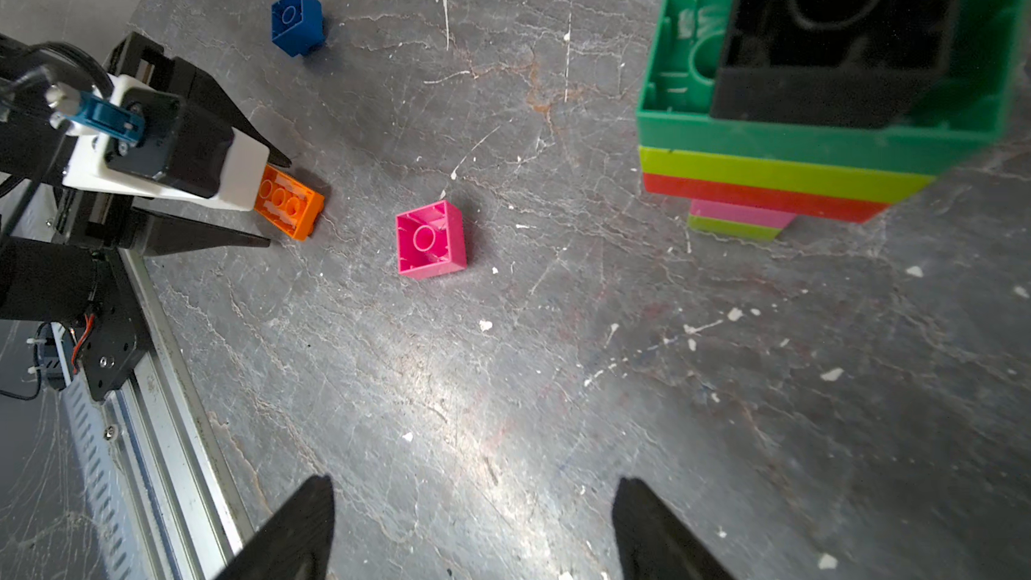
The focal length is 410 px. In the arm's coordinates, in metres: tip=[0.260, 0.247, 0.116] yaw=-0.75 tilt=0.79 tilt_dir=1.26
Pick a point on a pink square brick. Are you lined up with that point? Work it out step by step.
Pink square brick: pixel (429, 240)
Spot straight below the gripper: (574, 433)
Gap right in the picture ≈ -0.070 m
Gap up in the picture ≈ 0.090 m
Picture right, in the arm's axes = (cos(yaw), sin(yaw)) = (cos(-0.75), sin(-0.75)) = (0.732, -0.682)
Picture up, in the arm's axes = (-sin(yaw), cos(yaw)) = (0.682, 0.732)
Move = gap right * picture right + gap up * picture up = -0.070 * (0.732, -0.682) + 0.090 * (0.682, 0.732) = (0.010, 0.114) m
New position = tip + move = (0.260, 0.247) + (0.010, 0.114) = (0.270, 0.361) m
Distance to move = sqrt(0.010^2 + 0.114^2) = 0.114 m
Lined up (within 0.02 m)? 0.114 >= 0.02, so no
